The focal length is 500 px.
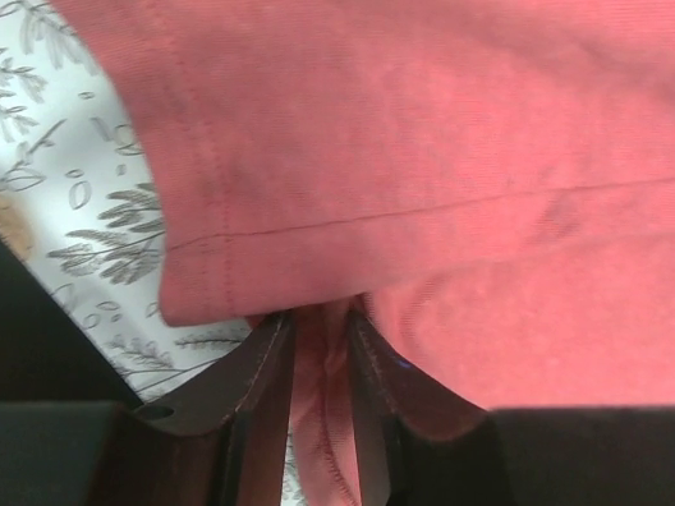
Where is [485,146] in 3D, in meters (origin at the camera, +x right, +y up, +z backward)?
(0.038, 0.027, -0.129)

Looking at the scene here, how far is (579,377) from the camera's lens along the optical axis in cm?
15.7

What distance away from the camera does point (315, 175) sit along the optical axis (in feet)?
0.441

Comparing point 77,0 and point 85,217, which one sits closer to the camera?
point 77,0

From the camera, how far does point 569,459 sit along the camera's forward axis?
0.032 metres

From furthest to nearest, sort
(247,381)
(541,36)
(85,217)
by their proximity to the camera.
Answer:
(85,217)
(541,36)
(247,381)

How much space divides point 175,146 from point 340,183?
0.046 m

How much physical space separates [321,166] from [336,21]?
36mm

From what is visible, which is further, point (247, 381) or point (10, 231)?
point (10, 231)

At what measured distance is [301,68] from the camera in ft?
0.417

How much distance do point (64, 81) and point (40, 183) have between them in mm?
31

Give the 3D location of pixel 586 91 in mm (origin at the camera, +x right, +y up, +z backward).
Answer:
(62, 40, -127)

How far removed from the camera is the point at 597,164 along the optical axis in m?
0.130

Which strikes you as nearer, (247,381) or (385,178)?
(247,381)

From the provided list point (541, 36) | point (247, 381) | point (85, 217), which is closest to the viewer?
point (247, 381)

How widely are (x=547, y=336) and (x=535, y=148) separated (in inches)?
2.30

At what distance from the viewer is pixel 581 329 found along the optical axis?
0.151 metres

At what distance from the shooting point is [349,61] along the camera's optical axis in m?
0.126

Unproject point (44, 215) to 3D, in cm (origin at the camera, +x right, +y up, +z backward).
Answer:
(-8.7, 1.1, -14.6)

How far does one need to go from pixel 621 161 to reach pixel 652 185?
0.035ft

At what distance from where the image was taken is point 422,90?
0.127 metres

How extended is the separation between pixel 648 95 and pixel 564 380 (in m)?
0.085

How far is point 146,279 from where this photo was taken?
15.2 cm
